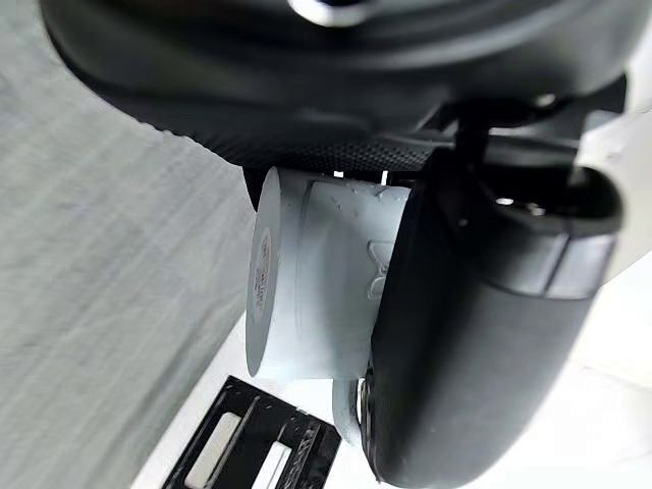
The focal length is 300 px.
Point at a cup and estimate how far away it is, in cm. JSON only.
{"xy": [317, 286], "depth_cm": 7.2}
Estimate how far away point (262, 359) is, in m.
0.075
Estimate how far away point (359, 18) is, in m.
0.036
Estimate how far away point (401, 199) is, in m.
0.084
